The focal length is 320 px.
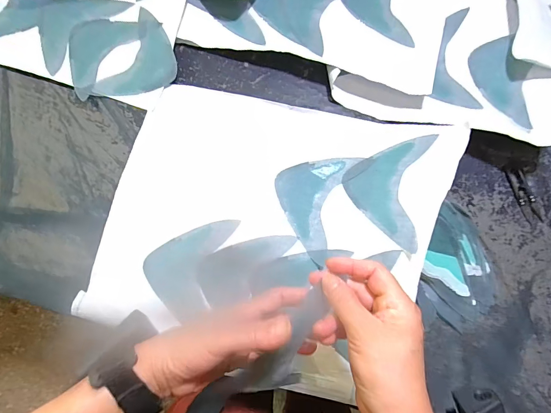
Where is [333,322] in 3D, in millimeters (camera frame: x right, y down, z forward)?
(51, 102, 285)

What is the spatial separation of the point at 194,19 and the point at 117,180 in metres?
0.306

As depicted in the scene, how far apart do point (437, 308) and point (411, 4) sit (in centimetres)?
50.9

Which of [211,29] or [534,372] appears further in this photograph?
[211,29]

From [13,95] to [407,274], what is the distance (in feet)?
2.269

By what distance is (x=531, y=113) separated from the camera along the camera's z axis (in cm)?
46.6

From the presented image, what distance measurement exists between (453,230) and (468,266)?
6.0 centimetres

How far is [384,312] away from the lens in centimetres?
26.6

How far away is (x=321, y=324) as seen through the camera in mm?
283

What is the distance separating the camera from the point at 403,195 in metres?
0.469

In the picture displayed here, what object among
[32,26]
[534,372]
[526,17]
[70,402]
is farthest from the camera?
[32,26]

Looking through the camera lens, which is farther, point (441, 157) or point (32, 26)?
point (32, 26)

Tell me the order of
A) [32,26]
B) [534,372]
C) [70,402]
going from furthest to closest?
1. [32,26]
2. [534,372]
3. [70,402]

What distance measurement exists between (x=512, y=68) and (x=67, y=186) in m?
0.719

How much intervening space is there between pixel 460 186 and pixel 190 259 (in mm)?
436

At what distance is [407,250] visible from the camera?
1.461ft

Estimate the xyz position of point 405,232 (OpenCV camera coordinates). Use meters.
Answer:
(0.182, 0.037, 0.451)

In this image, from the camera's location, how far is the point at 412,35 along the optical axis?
540 mm

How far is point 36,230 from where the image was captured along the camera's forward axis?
512mm

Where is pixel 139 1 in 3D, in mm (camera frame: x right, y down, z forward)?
(-239, -363, 580)

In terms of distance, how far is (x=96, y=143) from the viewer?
21.29 inches

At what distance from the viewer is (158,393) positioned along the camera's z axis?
27.2 centimetres
